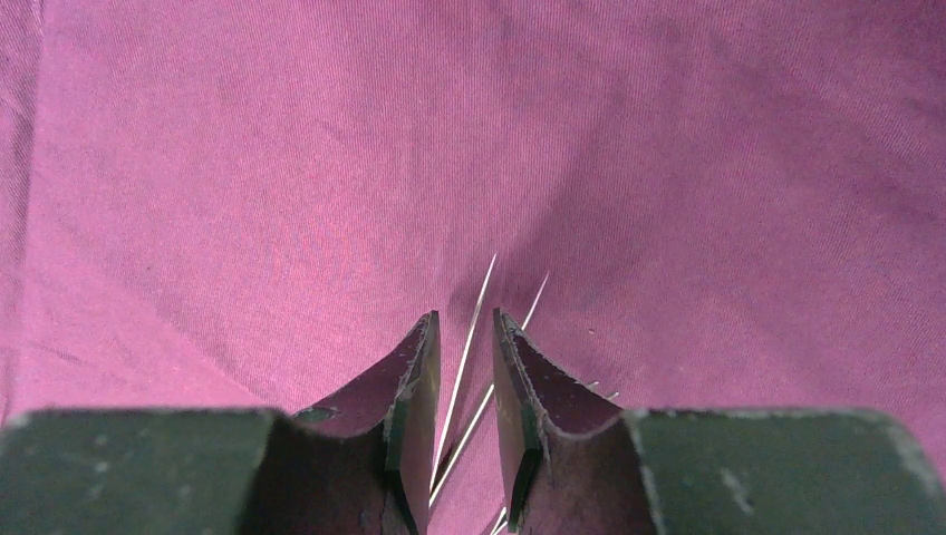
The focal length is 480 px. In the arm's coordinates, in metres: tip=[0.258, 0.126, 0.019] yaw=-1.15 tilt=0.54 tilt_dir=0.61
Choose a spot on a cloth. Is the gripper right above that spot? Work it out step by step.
Cloth: at (280, 161)
Spot straight below the gripper: (469, 309)
Offset right in the image ≈ -0.058 m
Offset up in the image ≈ 0.048 m
Image right, in the arm's axes = (cos(yaw), sin(yaw)) = (cos(-1.15), sin(-1.15)) = (0.408, -0.913)
Image up, in the arm's axes = (-sin(yaw), cos(yaw)) = (0.913, 0.408)
Move = offset right × image right + offset up × image up = -0.058 × (0.408, -0.913) + 0.048 × (0.913, 0.408) = (0.020, 0.073) m
New position = tip + move = (0.258, 0.126) + (0.020, 0.073) = (0.278, 0.199) m
Distance to move = √(0.020² + 0.073²) = 0.076 m
Lined up (within 0.02 m)? 0.076 ≥ 0.02, so no
